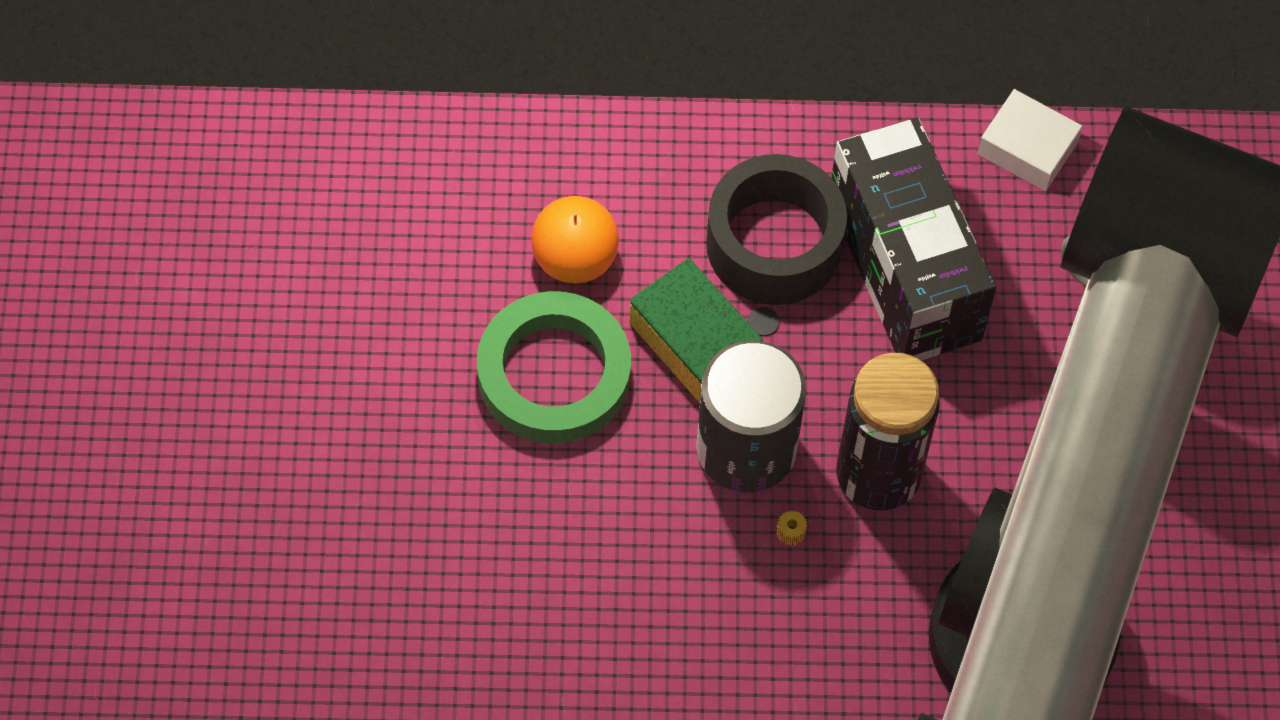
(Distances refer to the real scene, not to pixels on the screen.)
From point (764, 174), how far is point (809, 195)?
0.039 metres

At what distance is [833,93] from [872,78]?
0.150ft

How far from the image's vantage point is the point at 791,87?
3.254 meters

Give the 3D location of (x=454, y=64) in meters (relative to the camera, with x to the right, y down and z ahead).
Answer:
(-0.196, -0.312, 3.258)

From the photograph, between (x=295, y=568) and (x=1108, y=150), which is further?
(x=295, y=568)

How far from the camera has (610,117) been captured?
239.6 centimetres

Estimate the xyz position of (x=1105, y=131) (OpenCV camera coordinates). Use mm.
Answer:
(362, -178, 2399)

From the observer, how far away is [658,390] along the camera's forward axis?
229.5 cm

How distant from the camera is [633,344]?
2.311 metres

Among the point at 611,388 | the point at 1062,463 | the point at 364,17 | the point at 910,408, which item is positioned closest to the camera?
the point at 1062,463

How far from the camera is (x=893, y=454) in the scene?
216.0 cm

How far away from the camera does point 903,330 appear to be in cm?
226.8

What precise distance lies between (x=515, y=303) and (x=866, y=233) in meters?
0.266

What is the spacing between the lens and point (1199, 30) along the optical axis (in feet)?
10.809

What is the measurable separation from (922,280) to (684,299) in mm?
178

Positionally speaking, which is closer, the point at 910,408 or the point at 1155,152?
the point at 1155,152

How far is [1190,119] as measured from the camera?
240.6 cm
